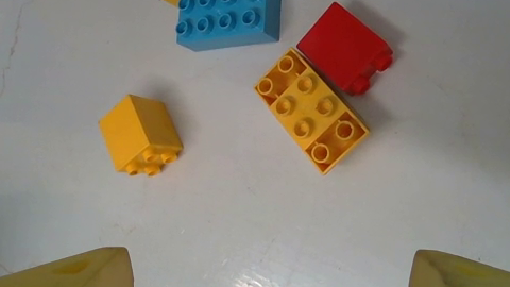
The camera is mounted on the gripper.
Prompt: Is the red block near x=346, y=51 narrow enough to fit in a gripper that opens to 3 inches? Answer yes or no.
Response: yes

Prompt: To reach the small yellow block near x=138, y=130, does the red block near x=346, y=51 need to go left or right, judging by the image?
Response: left

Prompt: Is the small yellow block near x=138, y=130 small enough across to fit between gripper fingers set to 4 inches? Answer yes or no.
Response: yes

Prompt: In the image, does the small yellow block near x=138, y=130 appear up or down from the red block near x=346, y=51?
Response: down

